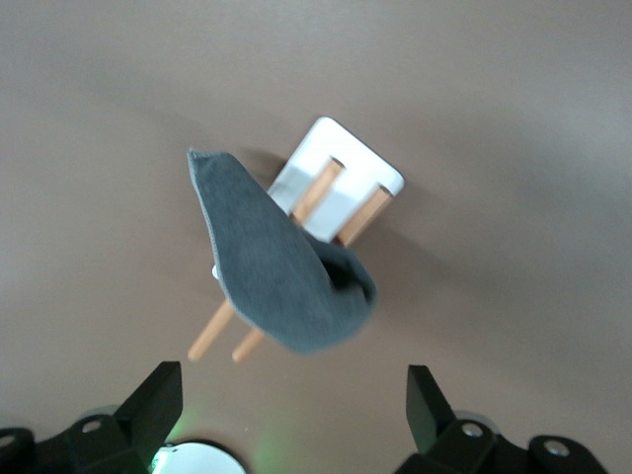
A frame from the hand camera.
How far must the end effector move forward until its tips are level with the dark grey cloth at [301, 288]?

8.2 centimetres

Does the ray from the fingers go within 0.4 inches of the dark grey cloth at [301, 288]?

no

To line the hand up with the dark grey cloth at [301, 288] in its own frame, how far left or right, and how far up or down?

left: 0.1 centimetres, up: 2.5 centimetres

